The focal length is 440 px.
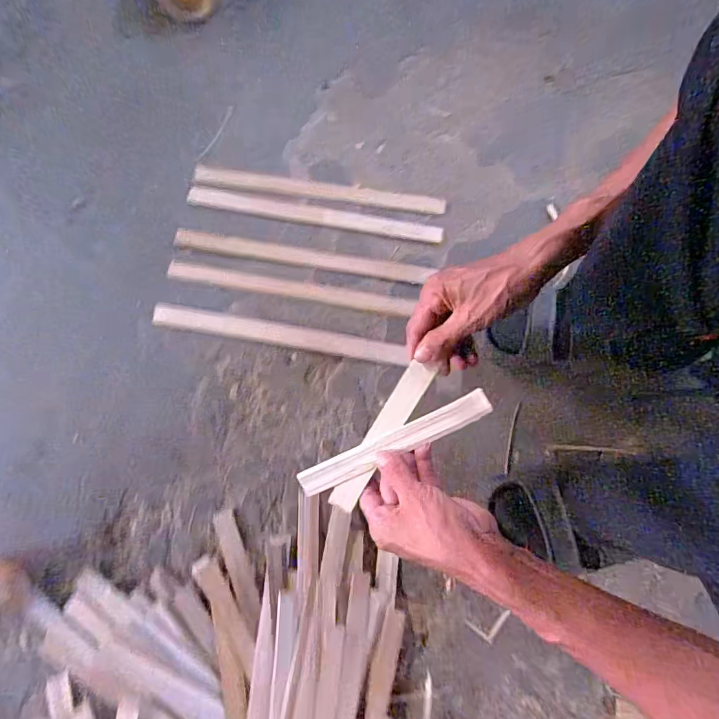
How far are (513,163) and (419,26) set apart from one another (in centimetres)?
22.3

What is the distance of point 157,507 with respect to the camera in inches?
20.20

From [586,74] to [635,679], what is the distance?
0.677 m

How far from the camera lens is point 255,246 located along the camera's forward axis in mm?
570

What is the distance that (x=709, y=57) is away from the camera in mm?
508

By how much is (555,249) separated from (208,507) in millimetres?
445

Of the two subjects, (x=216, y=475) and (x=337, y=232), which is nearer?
(x=216, y=475)

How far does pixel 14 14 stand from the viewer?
645 millimetres

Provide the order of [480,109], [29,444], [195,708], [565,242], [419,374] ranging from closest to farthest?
[565,242], [419,374], [195,708], [29,444], [480,109]

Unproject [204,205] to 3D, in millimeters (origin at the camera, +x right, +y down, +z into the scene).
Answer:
(-202, -201, 578)

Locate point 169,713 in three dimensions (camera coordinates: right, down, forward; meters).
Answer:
(-0.195, 0.363, 0.454)

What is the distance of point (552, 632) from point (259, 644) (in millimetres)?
310

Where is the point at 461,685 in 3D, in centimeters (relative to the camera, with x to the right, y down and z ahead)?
(10.9, 35.0, 47.6)

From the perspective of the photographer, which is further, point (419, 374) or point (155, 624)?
point (155, 624)

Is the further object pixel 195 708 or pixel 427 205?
pixel 427 205

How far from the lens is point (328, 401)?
1.756 feet

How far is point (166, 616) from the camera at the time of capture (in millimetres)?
481

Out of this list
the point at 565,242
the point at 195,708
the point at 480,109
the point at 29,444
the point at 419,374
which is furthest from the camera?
the point at 480,109

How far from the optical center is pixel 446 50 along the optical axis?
0.630 metres

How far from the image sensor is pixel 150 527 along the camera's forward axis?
507 mm

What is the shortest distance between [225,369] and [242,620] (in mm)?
279

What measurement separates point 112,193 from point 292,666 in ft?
2.046

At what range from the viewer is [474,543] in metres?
0.325
